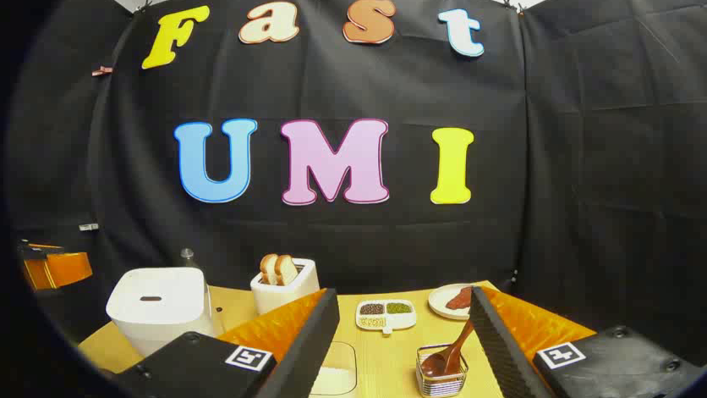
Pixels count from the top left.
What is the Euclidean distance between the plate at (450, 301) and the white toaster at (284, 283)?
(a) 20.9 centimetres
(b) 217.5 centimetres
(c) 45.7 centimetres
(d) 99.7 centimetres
(c)

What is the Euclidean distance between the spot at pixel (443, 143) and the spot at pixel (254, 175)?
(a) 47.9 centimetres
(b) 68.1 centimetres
(b)

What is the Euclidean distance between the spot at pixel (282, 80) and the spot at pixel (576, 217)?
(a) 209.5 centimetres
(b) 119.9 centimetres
(b)

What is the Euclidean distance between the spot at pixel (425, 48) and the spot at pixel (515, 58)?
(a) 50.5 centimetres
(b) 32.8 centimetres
(a)

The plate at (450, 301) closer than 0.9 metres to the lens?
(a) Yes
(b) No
(a)

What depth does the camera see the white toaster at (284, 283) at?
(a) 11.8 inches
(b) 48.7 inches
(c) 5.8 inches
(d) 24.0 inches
(d)

